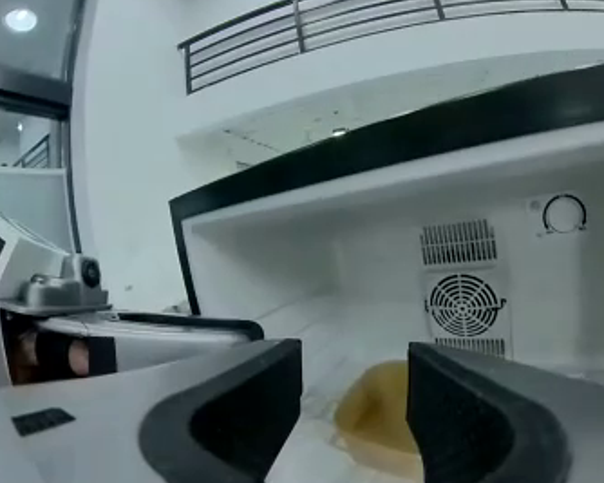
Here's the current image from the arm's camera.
the surface at (436, 386) further from lens than the surface at (554, 308)
Answer yes or no.
No.
how far is it the surface at (554, 308) to the surface at (279, 174)
In inches, please. Digits only.
12.4
Let me know the depth of the surface at (387, 127). In inches, please. Digits only.
4.3
Work out how much farther the surface at (373, 82) lies from the camera than the surface at (279, 174) does. In inches, please. Digits only.
87.7
how far is the surface at (471, 246) from the surface at (317, 449) in real life
In inches, please. Digits only.
13.0
Would you say the surface at (317, 449) or the surface at (471, 246) is farther from the camera?
surface at (317, 449)
How long would a straight line from the surface at (373, 82) to the surface at (436, 386) be in inches? Digits only.
114.2
